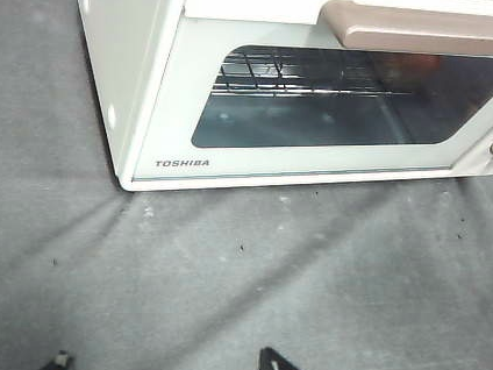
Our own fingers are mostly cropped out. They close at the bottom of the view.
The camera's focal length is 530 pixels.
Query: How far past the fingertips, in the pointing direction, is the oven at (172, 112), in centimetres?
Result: Around 22.5 centimetres
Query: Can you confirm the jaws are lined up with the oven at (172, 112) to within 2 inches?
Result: Yes
